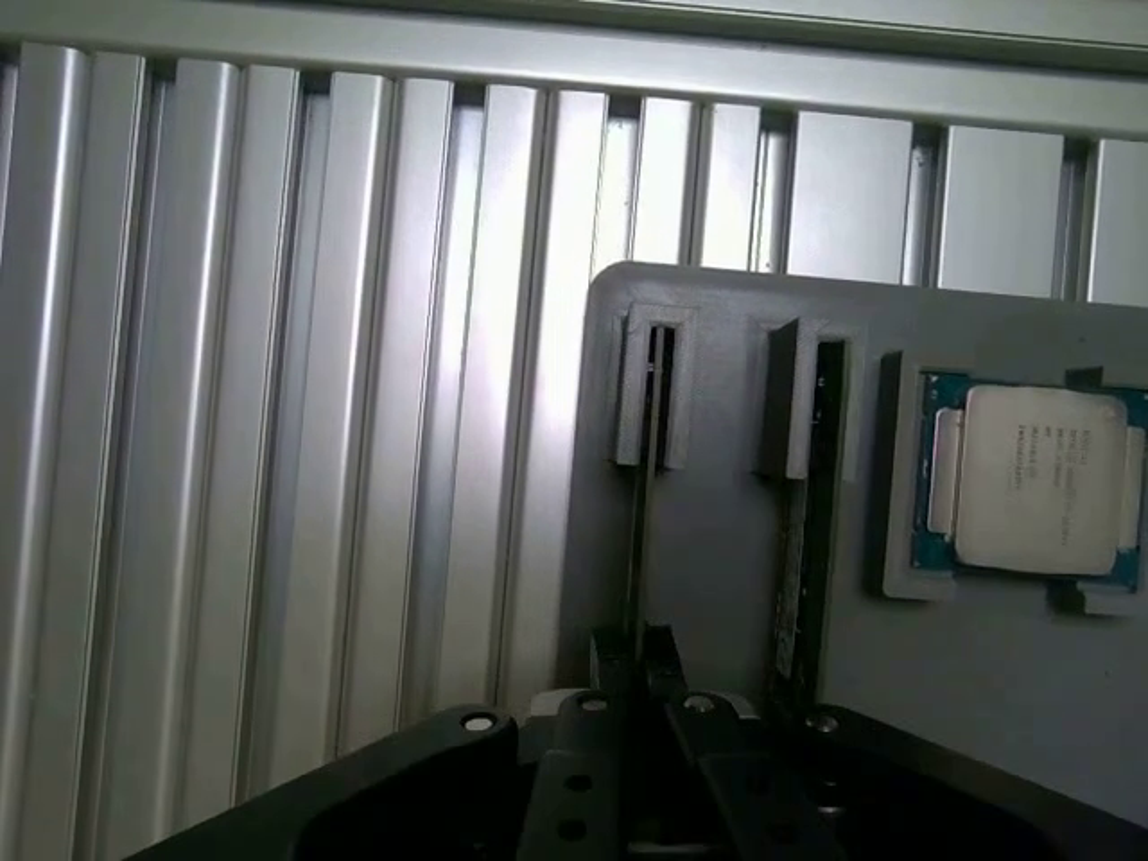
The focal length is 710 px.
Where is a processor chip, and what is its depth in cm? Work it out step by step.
Pixel: (1043, 449)
Opposite edges: (1032, 573), (1051, 387)
Span in the image = sqrt((1051 - 1032)^2 + (573 - 387)^2) = 187 px
True span: about 4.2 cm
Distance = focal length * true span / span in the image = 710 * 4.2 / 187 = 15.9 cm
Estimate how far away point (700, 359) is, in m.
0.17
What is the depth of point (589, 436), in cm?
17.2
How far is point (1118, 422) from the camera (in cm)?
15.9
